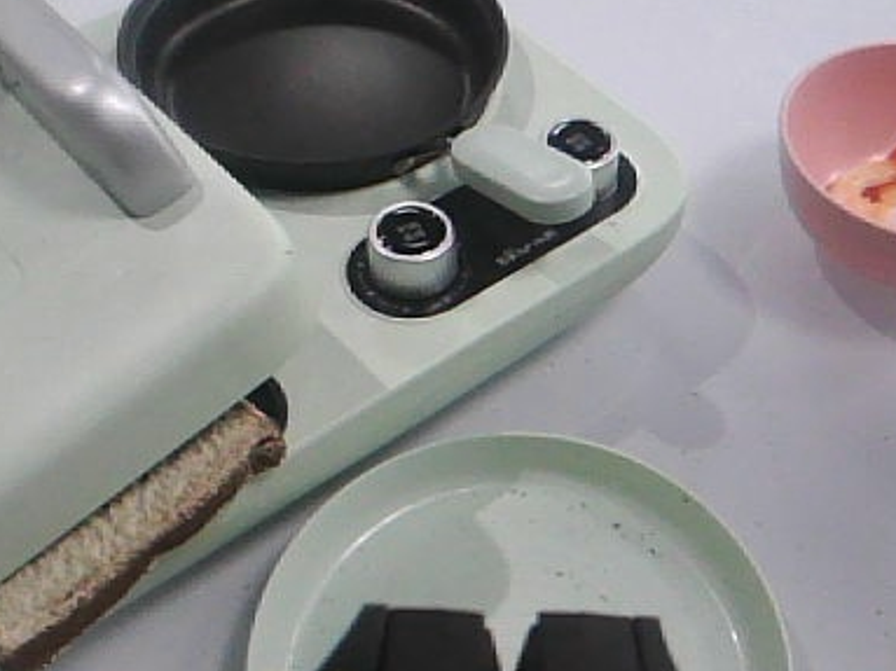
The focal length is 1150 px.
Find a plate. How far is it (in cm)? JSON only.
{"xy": [501, 527], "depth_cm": 44.9}
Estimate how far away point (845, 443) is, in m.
0.484
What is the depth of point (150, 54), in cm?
50.1
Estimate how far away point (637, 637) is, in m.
0.111
